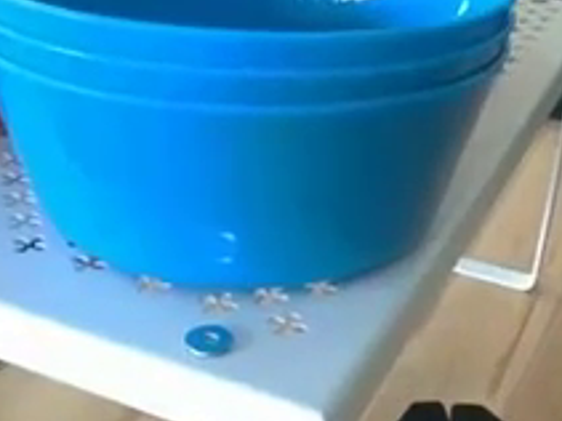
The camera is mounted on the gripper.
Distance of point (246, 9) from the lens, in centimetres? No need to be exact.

Its depth is about 26 cm.

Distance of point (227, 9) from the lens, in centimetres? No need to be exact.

Its depth is about 26 cm.

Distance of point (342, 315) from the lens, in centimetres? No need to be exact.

Its depth is about 19 cm.

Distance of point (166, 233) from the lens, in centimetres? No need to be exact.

Its depth is about 18 cm.

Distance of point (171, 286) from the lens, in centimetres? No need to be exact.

Its depth is about 19 cm.

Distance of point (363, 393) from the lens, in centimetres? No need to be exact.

Its depth is about 17 cm.

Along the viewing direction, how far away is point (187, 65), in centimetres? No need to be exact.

Close to 15 cm.

